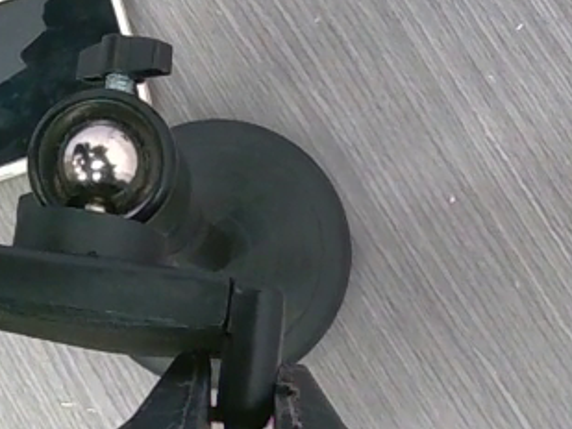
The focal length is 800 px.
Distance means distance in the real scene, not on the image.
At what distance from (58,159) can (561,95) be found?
0.858 ft

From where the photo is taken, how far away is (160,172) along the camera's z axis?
0.465ft

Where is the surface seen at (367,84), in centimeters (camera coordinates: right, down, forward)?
(3.4, -5.5, 35.2)

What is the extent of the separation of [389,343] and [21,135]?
0.596 ft

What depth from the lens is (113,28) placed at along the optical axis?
350mm

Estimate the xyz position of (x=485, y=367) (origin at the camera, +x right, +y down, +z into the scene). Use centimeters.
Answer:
(8.4, 6.5, 33.5)

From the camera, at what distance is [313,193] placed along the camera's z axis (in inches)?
13.40

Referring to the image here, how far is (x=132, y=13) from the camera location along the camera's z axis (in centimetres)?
36.0

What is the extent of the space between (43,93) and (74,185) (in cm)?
22.3

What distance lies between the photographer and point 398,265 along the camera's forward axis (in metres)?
0.342

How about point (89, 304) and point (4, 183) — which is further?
point (4, 183)

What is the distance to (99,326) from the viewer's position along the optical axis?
0.129 m

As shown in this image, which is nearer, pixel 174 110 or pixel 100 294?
pixel 100 294

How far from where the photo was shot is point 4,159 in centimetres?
34.7

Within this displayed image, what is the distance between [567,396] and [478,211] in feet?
0.281

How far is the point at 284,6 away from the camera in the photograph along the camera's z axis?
0.357 meters

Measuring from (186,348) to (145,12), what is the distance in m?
0.255

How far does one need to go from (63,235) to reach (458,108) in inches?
9.65

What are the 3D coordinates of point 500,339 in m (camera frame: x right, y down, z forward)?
(0.090, 0.053, 0.336)

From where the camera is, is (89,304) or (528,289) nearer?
(89,304)

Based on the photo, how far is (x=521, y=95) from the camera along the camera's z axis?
348 millimetres
